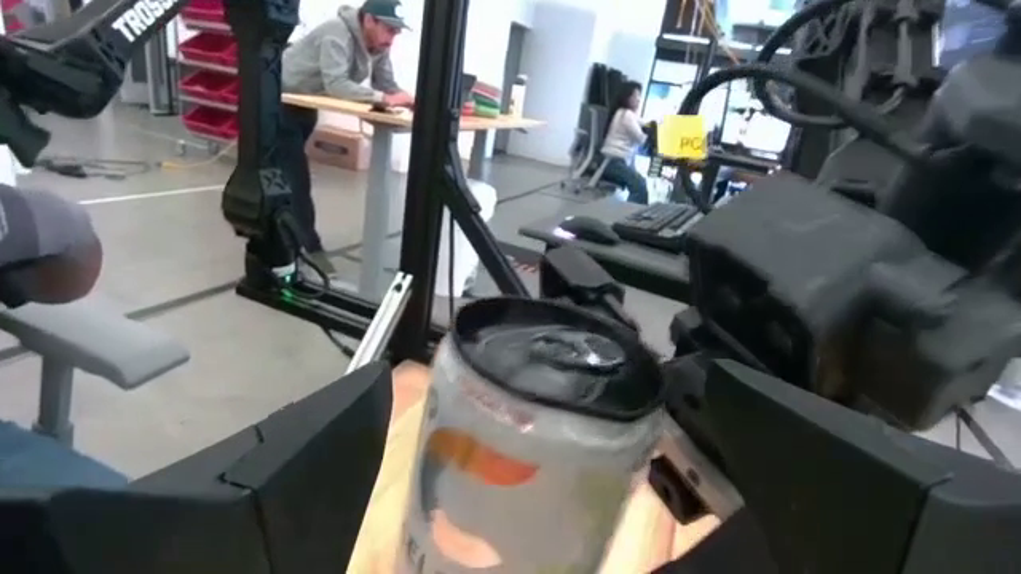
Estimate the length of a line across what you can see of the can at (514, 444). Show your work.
True size ~ 4.9 cm
Edge pixels: (421, 427), (642, 468)
Size in the image = sqrt((642 - 421)**2 + (468 - 427)**2) = 225 px
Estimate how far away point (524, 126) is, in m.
3.000
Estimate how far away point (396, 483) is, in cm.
43.8
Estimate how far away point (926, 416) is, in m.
0.122
